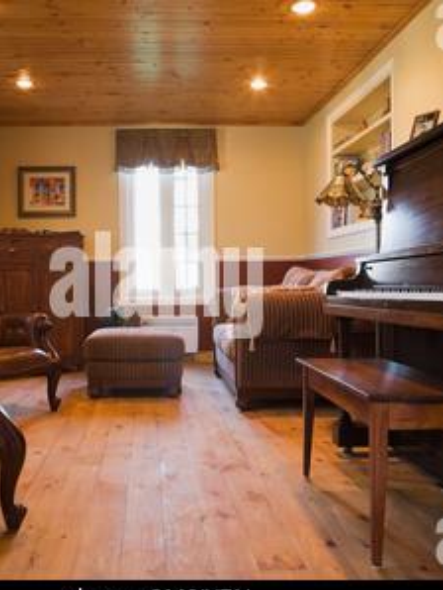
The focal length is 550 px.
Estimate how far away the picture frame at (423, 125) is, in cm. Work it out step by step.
Edge pixels: (410, 129), (440, 115)
Physical size ≈ 20.2 cm
Size in the image = √((440 − 410)² + (129 − 115)²) = 33 px
Distance from the camera = focal length × physical size ÷ size in the image = 550 × 20.2 ÷ 33 = 336.7 cm
